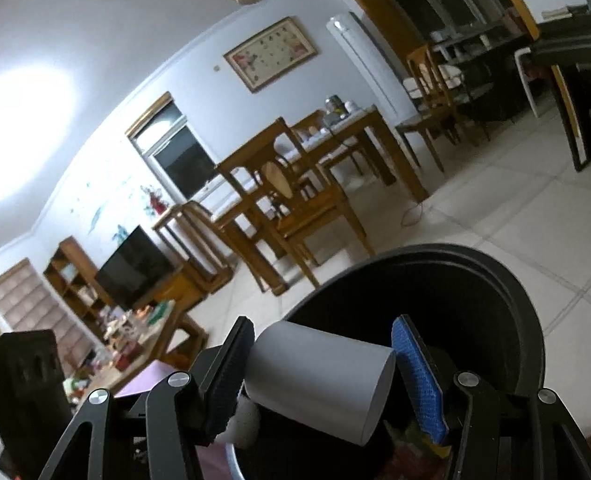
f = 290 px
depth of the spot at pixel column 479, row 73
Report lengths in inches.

80.6

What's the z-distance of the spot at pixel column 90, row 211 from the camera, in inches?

138.8

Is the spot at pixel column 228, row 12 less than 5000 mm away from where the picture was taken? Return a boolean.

true

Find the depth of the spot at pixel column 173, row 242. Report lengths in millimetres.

3532

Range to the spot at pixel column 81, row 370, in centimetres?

279.1

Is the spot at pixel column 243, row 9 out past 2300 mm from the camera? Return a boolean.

true

